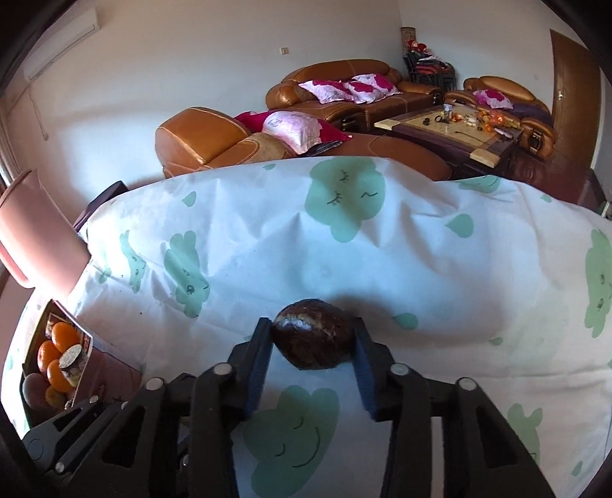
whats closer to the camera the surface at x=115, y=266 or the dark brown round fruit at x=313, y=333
dark brown round fruit at x=313, y=333
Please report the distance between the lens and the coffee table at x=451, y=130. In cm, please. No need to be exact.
104
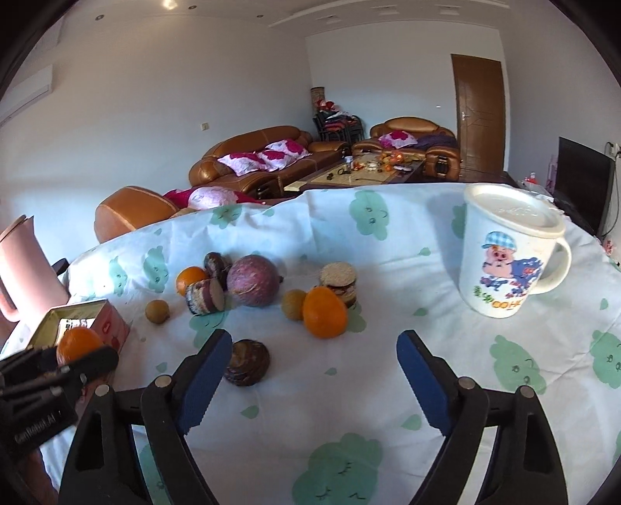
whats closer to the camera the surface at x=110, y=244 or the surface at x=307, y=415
surface at x=307, y=415
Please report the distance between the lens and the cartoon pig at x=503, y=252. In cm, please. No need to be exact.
13
